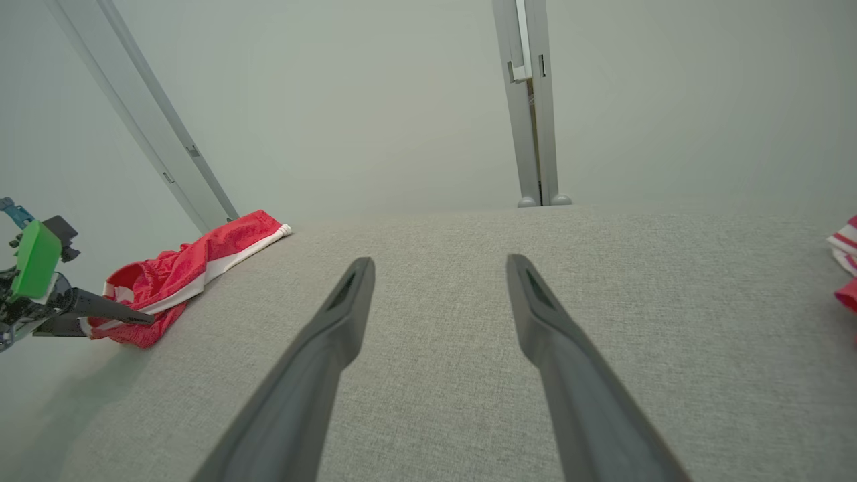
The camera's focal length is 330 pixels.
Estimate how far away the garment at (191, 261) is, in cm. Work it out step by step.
Real size ≈ 27.2 cm
Edge pixels: (95, 339), (253, 212)
Size in the image = √((253 − 95)² + (339 − 212)²) = 203 px
Distance = focal length × real size / size in the image = 330 × 27.2 / 203 = 44.2 cm
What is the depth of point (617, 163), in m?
0.595
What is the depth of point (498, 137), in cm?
65.3
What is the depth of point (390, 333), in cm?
26.9
